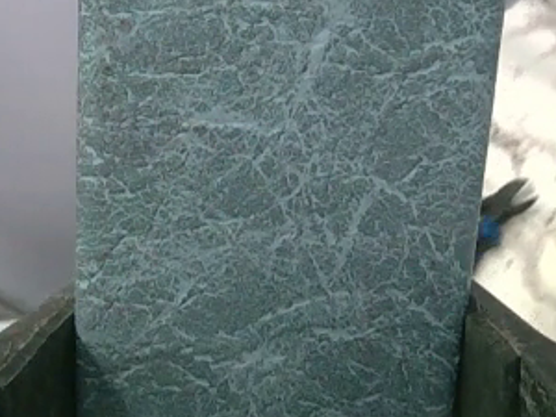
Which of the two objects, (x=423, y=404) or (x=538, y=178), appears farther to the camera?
(x=538, y=178)

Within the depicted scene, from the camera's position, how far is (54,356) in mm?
107

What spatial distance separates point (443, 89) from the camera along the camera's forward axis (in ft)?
0.359

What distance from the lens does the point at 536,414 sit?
8.1 centimetres

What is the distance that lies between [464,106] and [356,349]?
0.138 feet

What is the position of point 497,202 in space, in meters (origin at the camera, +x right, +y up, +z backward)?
(0.175, 0.004, -0.572)

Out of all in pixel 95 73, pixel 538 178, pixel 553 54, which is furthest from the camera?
pixel 553 54

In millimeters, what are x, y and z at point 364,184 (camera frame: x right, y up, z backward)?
(13, 4, -112)

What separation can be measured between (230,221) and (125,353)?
27 millimetres

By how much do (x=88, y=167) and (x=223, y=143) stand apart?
2.0 cm

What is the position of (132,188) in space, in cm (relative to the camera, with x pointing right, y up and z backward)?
(-2.2, 0.3, -11.0)

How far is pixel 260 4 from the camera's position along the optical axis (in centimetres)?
10.5

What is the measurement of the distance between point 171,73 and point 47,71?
2.114 feet

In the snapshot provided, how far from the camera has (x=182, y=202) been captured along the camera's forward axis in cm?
11.1

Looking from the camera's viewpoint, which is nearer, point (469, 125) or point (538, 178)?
point (469, 125)

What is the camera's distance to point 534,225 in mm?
557

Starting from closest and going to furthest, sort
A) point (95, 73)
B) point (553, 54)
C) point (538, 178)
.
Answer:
point (95, 73) < point (538, 178) < point (553, 54)

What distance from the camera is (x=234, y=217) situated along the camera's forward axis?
0.368 ft

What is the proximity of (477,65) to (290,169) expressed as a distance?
0.106 ft

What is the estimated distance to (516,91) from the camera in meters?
0.651

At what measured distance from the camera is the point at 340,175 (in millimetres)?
112

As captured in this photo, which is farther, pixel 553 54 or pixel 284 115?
pixel 553 54

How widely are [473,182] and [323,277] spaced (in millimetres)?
28
